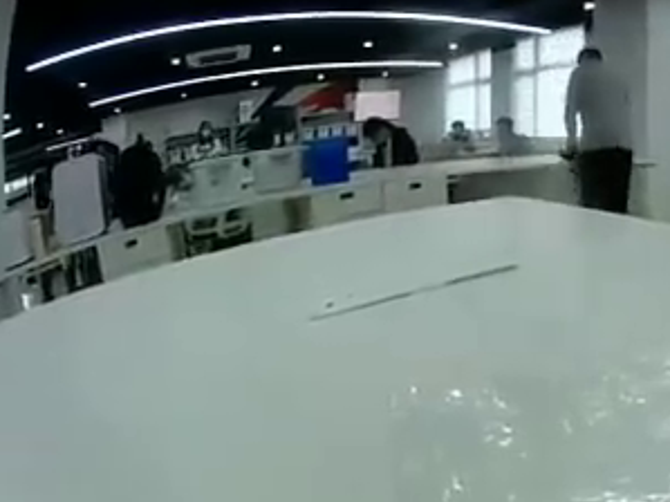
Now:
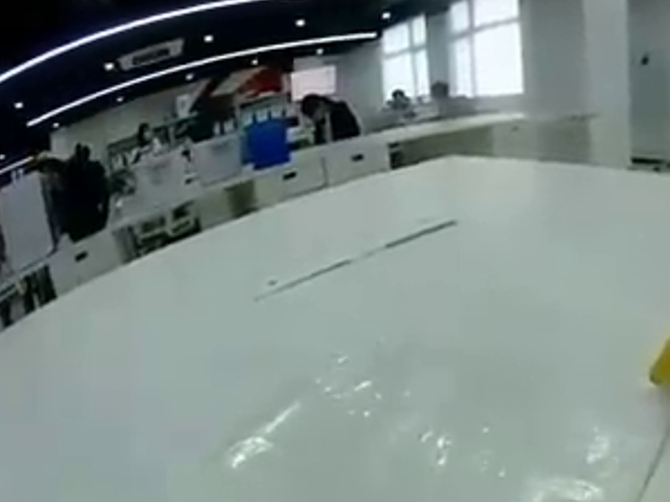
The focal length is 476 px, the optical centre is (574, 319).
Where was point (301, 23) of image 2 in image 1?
[369, 45]
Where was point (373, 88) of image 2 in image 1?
[435, 117]
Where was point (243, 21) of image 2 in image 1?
[311, 35]
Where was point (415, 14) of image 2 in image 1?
[482, 48]
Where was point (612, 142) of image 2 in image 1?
[668, 193]
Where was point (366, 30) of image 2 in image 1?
[432, 58]
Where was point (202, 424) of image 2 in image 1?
[256, 435]
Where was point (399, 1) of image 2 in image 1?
[467, 33]
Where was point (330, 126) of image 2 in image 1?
[390, 150]
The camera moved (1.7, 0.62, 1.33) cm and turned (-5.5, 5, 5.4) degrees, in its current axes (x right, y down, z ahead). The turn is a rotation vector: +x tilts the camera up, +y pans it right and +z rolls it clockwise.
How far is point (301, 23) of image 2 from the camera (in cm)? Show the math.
In image 1: (369, 45)
Lens distortion: too large to triangulate
Depth by eye ~ 452.0 cm
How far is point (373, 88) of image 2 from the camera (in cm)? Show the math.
In image 1: (435, 117)
Lens distortion: too large to triangulate
Depth by eye ~ 569.1 cm
